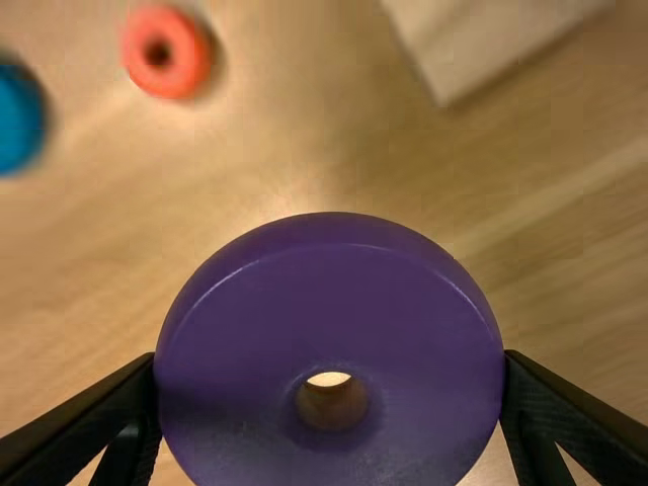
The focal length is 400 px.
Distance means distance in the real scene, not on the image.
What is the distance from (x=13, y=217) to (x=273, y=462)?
244mm

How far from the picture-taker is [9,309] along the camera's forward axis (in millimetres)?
253

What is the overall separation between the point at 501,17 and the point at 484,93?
3.5 cm

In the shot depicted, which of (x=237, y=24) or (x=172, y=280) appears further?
(x=172, y=280)

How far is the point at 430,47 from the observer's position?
17.3 cm

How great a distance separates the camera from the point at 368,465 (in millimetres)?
83

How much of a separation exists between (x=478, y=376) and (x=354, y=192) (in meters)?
0.14

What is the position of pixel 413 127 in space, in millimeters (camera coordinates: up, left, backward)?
(58, -43, -199)

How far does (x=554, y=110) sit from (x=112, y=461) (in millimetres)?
217

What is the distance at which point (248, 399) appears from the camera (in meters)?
0.08

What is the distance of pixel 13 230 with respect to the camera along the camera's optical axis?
239 mm

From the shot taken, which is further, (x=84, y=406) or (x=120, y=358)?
(x=120, y=358)

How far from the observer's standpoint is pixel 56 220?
9.23 inches

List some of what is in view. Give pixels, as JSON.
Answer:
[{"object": "purple ring", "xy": [328, 304]}, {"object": "orange ring", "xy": [187, 61]}]

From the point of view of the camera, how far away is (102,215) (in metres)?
0.23

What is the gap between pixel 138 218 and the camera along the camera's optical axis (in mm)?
228

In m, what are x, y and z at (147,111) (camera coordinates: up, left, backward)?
(0.070, 0.097, -0.212)

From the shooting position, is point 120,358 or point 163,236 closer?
point 163,236
